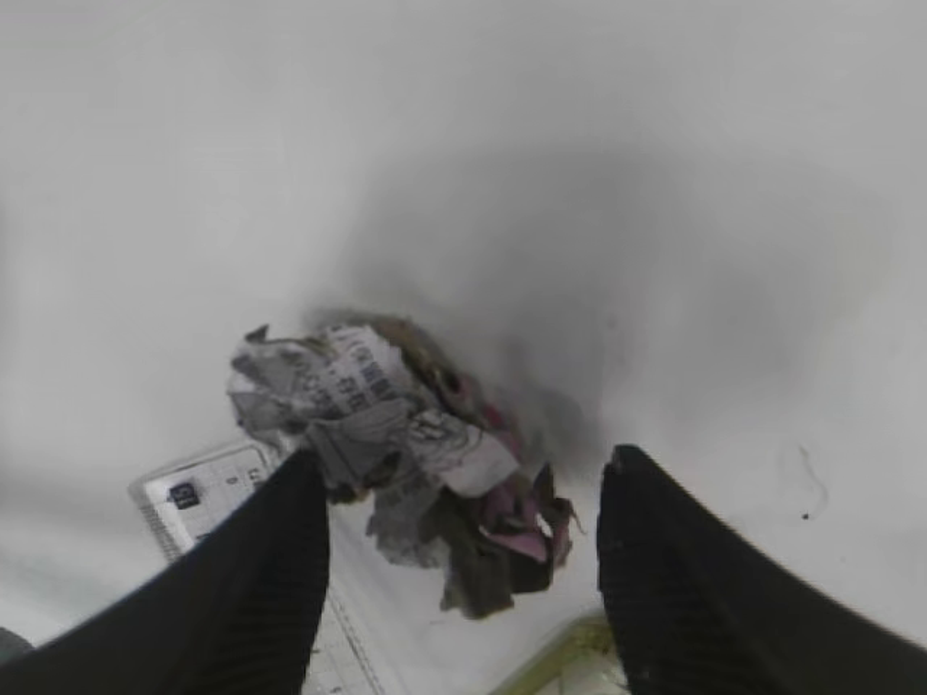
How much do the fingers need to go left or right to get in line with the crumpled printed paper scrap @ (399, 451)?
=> 10 mm to the left.
